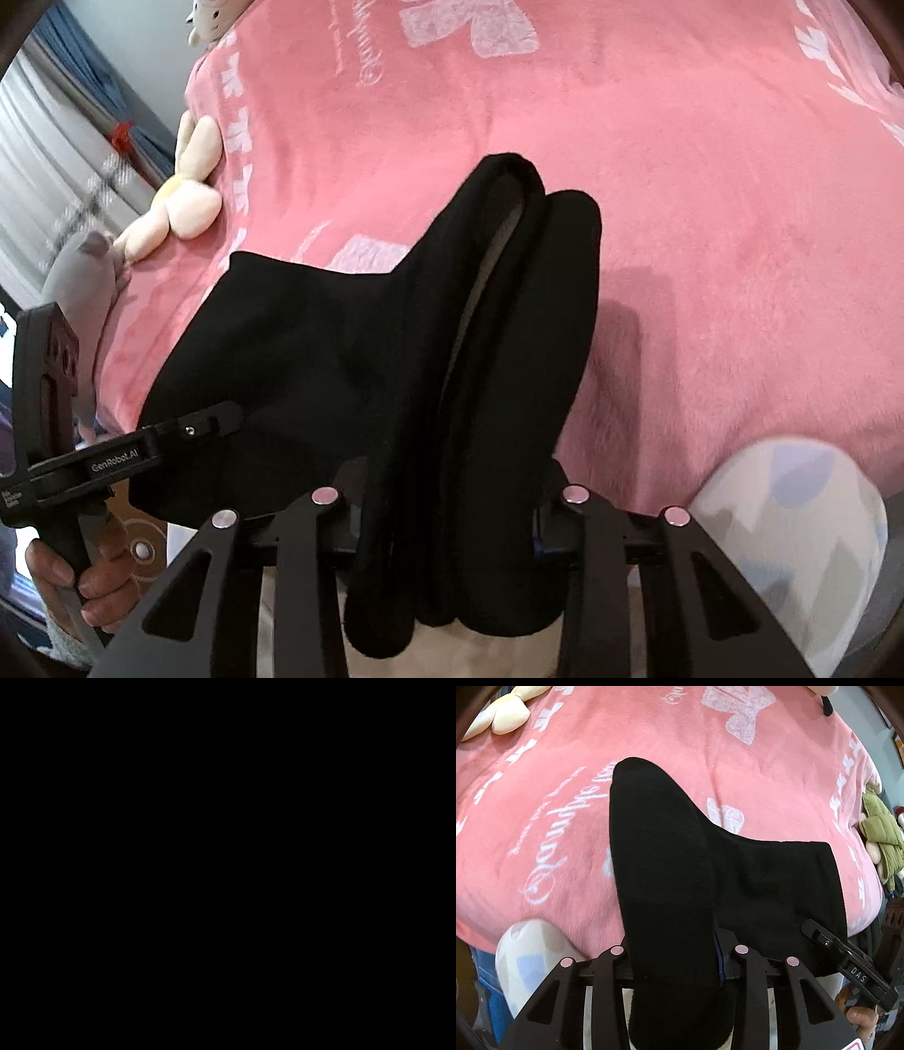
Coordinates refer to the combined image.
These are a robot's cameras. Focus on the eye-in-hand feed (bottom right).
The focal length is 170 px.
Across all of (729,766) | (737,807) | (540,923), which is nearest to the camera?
(540,923)

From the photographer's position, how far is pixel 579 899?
0.168 meters

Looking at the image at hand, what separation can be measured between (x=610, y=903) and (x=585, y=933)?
0.045 metres

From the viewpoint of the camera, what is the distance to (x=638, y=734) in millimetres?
336

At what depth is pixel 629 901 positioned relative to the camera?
8.3 centimetres

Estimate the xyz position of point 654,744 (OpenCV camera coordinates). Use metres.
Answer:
(-0.068, -0.340, 0.355)

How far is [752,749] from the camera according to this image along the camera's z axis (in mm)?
394

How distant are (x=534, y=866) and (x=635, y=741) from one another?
0.384 meters

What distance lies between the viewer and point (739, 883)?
0.181 meters

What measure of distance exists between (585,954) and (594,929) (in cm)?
3.1

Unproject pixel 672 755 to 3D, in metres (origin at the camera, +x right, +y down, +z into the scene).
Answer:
(-0.020, -0.299, 0.361)

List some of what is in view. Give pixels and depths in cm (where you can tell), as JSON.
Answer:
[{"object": "olive garment", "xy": [881, 832]}, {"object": "pink blanket", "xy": [568, 825], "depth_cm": 19.9}]

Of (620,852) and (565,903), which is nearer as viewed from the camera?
(620,852)

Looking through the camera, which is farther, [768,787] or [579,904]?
[768,787]

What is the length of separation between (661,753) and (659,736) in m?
0.066

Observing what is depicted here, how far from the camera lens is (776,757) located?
1.314 feet

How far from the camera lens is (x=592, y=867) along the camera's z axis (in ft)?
0.606

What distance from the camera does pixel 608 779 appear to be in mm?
265
